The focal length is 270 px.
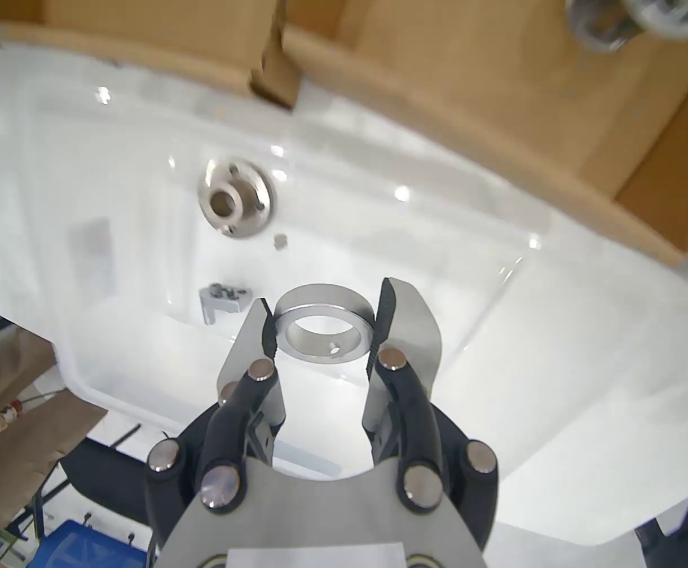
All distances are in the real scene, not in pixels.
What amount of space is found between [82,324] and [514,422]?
0.497 metres

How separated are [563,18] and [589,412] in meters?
0.315

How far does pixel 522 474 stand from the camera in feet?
0.982

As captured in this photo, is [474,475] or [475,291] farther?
[475,291]

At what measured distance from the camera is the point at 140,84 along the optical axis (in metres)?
0.180

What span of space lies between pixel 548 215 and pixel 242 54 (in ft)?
0.751

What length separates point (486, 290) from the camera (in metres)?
0.214

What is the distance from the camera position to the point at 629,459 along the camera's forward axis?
0.879ft

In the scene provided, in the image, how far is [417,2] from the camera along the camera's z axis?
14.5 centimetres

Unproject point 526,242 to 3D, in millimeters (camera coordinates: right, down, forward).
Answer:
(132, -29, 194)

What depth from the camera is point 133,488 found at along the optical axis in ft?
2.744

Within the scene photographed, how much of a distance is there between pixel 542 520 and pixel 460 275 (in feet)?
1.238

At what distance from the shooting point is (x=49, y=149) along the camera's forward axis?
0.213m

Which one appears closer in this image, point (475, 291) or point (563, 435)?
point (475, 291)

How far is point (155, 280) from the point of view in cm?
26.0

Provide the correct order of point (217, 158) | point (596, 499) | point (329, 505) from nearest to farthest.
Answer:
point (329, 505) < point (217, 158) < point (596, 499)

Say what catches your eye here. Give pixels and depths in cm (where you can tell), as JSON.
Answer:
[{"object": "clear bin", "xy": [433, 245]}, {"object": "smooth metal ring", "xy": [311, 298]}, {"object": "box", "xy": [490, 75], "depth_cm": 15.3}]

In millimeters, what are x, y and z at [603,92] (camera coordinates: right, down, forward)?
(154, -113, 147)
